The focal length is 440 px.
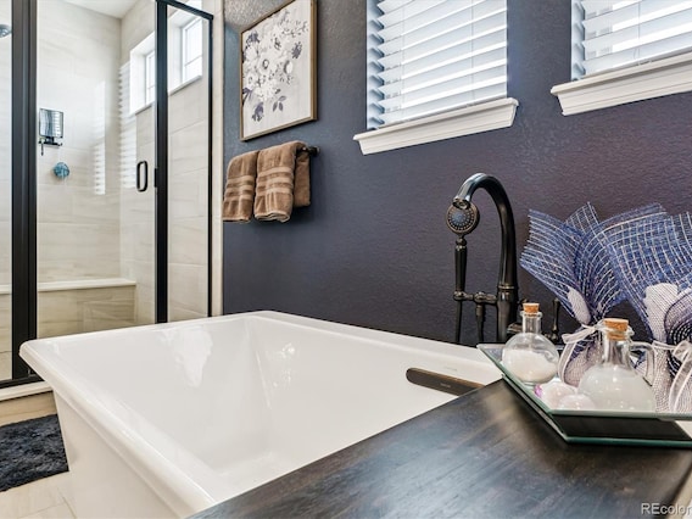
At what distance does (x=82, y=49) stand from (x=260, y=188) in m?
1.96

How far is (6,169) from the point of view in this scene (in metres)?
2.14

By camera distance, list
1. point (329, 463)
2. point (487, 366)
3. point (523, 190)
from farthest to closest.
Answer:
point (523, 190) > point (487, 366) > point (329, 463)

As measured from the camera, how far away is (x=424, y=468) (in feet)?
1.62

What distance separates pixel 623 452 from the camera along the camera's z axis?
1.80 feet

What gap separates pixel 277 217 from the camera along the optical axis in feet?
6.32

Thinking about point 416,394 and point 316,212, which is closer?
point 416,394

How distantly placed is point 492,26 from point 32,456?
2333 millimetres

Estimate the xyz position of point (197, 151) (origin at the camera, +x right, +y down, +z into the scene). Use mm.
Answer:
(-911, -663, 2667)

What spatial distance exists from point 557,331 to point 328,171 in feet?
3.82

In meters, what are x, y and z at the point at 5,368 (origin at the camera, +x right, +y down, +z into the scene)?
(-1.69, 0.54, 2.12)

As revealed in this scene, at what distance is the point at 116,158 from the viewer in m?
2.99

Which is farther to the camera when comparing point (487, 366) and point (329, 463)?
point (487, 366)

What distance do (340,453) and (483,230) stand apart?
1.03 metres

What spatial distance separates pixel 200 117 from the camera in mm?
2648

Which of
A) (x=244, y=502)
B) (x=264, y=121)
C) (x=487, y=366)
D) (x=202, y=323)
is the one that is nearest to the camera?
(x=244, y=502)

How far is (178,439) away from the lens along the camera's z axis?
143cm

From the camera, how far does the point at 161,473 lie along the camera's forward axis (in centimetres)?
58

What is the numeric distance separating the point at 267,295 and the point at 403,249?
92 cm

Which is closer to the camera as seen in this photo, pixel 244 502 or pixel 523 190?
pixel 244 502

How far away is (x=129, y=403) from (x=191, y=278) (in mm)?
1381

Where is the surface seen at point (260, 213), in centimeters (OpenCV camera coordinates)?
(-39, -21, 198)

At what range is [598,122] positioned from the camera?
1.18 metres
